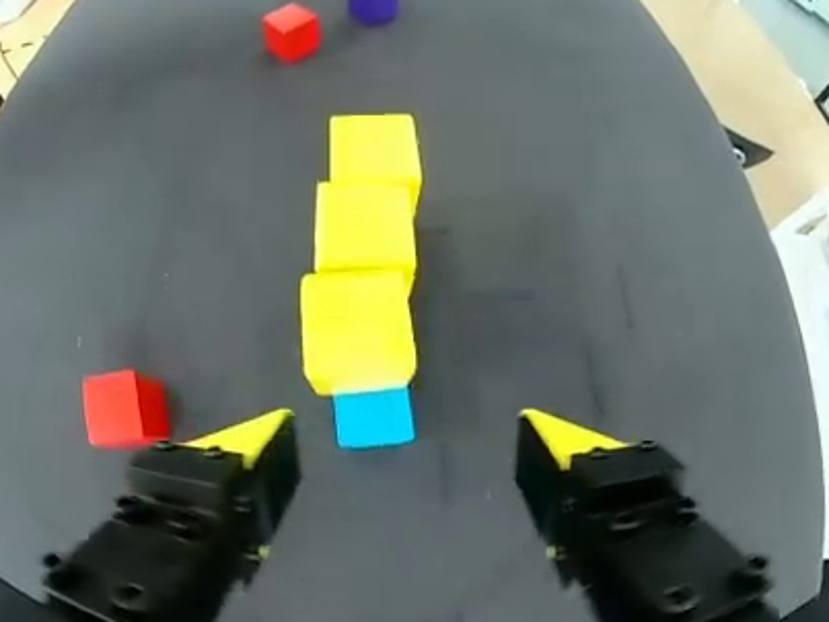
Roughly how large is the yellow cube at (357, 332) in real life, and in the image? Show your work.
Real span ~ 3.4 cm
Edge pixels: (351, 272), (363, 391)
Span in the image = sqrt((363 - 351)**2 + (391 - 272)**2) = 120 px
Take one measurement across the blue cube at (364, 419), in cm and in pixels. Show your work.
Real span ~ 3.0 cm
Edge pixels: (335, 423), (413, 415)
Span in the image = sqrt((413 - 335)**2 + (423 - 415)**2) = 78 px
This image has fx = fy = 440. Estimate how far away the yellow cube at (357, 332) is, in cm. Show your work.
Depth = focal length * real span / span in the image = 440 * 3.4 / 120 = 12.5 cm
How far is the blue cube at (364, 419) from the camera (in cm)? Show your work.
Depth = focal length * real span / span in the image = 440 * 3.0 / 78 = 16.9 cm
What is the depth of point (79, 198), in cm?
21.2
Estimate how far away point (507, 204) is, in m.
0.24
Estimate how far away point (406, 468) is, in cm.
17.7
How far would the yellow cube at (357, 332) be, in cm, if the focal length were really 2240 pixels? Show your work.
Depth = focal length * real span / span in the image = 2240 * 3.4 / 120 = 63.5 cm
